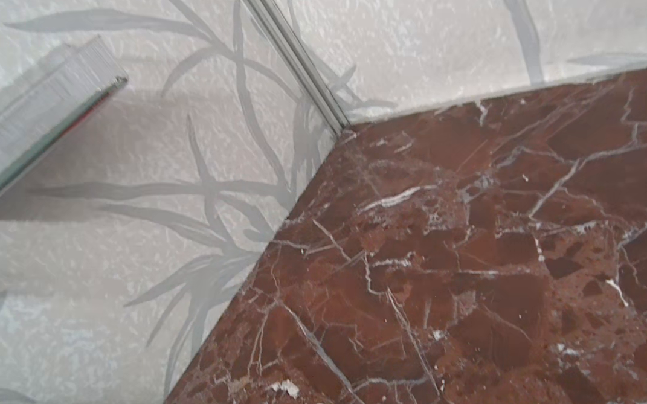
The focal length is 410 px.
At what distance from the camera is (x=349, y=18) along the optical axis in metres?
0.701

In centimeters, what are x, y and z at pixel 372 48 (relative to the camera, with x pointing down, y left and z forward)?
(-24.1, -8.2, 71.9)

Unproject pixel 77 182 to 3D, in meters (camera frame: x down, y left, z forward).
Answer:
(-0.024, 0.347, 0.576)

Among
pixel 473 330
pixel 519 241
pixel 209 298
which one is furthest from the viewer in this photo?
pixel 209 298

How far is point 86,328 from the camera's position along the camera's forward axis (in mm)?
577

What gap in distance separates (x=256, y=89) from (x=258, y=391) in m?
0.498

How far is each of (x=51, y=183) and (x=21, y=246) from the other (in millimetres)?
86

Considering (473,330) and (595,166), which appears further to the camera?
(595,166)

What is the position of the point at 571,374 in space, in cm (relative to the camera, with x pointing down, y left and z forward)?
(12.7, -19.2, 30.9)

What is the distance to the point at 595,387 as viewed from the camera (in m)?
0.293

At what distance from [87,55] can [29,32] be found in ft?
0.429

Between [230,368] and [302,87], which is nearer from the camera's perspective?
[230,368]

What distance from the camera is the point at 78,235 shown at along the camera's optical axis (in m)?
0.576

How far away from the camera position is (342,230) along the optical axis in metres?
0.608

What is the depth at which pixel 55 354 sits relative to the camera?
0.553 metres

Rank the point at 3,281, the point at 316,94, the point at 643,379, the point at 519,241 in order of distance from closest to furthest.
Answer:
the point at 643,379, the point at 519,241, the point at 3,281, the point at 316,94

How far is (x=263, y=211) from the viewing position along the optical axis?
775 millimetres

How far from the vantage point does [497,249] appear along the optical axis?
0.427 metres

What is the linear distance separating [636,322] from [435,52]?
46.9cm

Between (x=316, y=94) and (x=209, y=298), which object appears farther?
(x=316, y=94)

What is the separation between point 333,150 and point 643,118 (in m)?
0.480

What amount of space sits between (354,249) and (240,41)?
420 millimetres

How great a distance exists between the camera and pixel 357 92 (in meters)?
0.811
